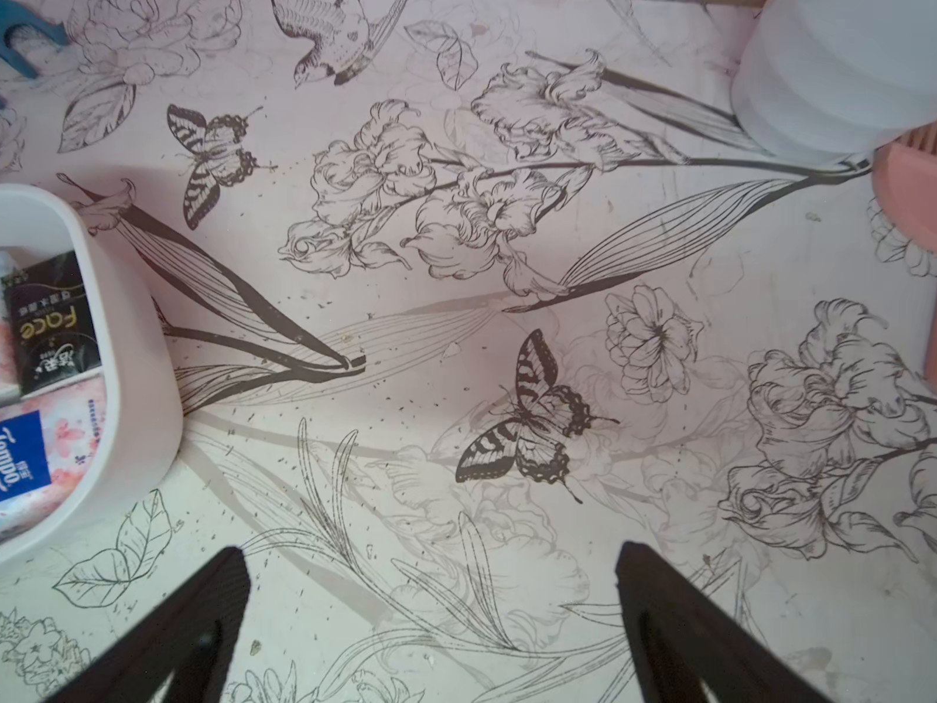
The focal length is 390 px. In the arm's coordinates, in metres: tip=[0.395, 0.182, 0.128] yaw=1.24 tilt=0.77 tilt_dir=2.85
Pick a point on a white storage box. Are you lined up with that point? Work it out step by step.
White storage box: at (18, 218)
Where the gripper would land if lowered straight down: (442, 519)
Offset right in the picture ~ -0.216 m
Offset up in the picture ~ 0.135 m
Picture right, in the arm's axes = (cos(yaw), sin(yaw)) = (cos(1.24), sin(1.24)) = (0.325, 0.946)
Picture up, in the arm's axes = (-sin(yaw), cos(yaw)) = (-0.946, 0.325)
Move = offset right * picture right + offset up * picture up = -0.216 * (0.325, 0.946) + 0.135 * (-0.946, 0.325) = (-0.198, -0.160) m
Goal = tip + move = (0.395, 0.182) + (-0.198, -0.160) = (0.197, 0.022) m
Distance to move = sqrt((-0.198)**2 + (-0.160)**2) = 0.255 m
Lined up (within 0.02 m)? 0.255 >= 0.02, so no
